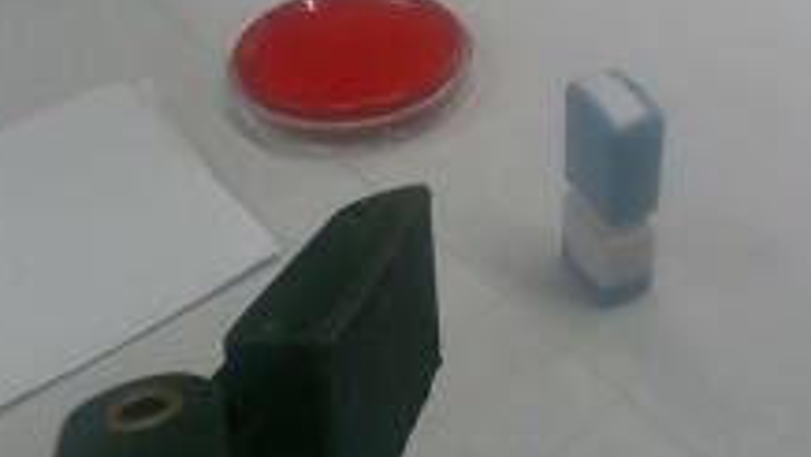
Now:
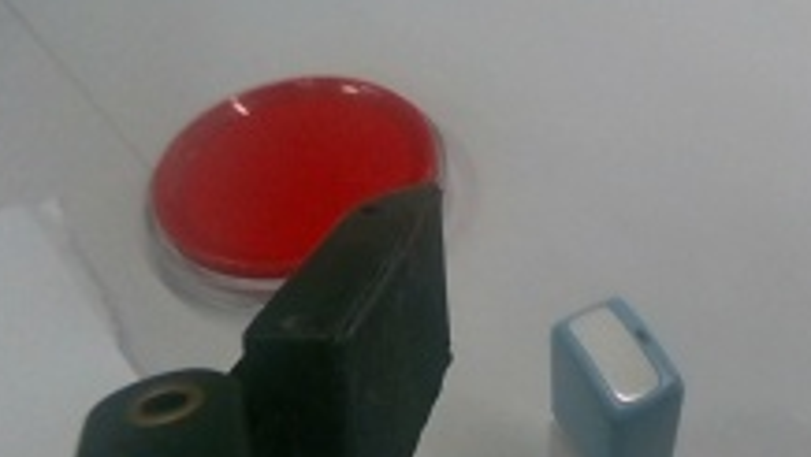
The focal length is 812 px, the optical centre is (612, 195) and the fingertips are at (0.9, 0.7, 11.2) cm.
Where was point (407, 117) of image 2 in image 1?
[441, 20]
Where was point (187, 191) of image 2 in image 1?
[264, 62]
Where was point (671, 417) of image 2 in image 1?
[657, 142]
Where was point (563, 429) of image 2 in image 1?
[575, 186]
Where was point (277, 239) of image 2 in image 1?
[338, 99]
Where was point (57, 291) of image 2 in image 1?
[158, 139]
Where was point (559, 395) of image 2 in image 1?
[572, 154]
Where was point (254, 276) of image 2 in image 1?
[322, 122]
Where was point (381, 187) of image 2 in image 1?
[423, 63]
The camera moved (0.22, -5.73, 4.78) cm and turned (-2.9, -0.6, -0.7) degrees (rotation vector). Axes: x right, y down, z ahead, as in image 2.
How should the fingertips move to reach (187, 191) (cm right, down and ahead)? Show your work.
Match in image 1: (264, 62)
Lens distortion: small
Without the rotation = (264, 62) rotated by (2.9, 0.6, 0.7) degrees = (273, 16)
Shift in y = 16 − 191 = -175 px
Pixels from centre = 16 − 195 = -179 px
Depth = (focal length × move down − pixels from centre × move ahead) ÷ shift = (812 × (-5.73) − (-179) × 4.78) ÷ (-175) = (-4652.76 − (-855.62)) ÷ (-175) = -3797.14 ÷ (-175) = 21.7 cm
Right of the camera = (x − centre x) × depth ÷ focal length = (187 − 612) × 21.7 ÷ 812 = -11.4 cm
Down from the camera = (y − centre y) × depth ÷ focal length = (191 − 195) × 21.7 ÷ 812 = -0.1 cm
From the fingertips = (right, down, depth) − fingertips = (-11.4, -0.1, 21.7) − (0.9, 0.7, 11.2) = (-12.3, -0.8, 10.5) cm
Would closing now pinch that exact spot? no
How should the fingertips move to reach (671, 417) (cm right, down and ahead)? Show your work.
Match in image 1: (657, 142)
Lens distortion: small
Without the rotation = (657, 142) rotated by (2.9, 0.6, 0.7) degrees = (667, 101)
Shift in y = 101 − 417 = -316 px
Pixels from centre = 101 − 195 = -94 px
Depth = (focal length × move down − pixels from centre × move ahead) ÷ shift = (812 × (-5.73) − (-94) × 4.78) ÷ (-316) = (-4652.76 − (-449.32)) ÷ (-316) = -4203.44 ÷ (-316) = 13.3 cm
Right of the camera = (x − centre x) × depth ÷ focal length = (671 − 612) × 13.3 ÷ 812 = 1.0 cm
Down from the camera = (y − centre y) × depth ÷ focal length = (417 − 195) × 13.3 ÷ 812 = 3.6 cm
From the fingertips = (right, down, depth) − fingertips = (1.0, 3.6, 13.3) − (0.9, 0.7, 11.2) = (0.1, 2.9, 2.1) cm
Would closing now pinch that exact spot? no
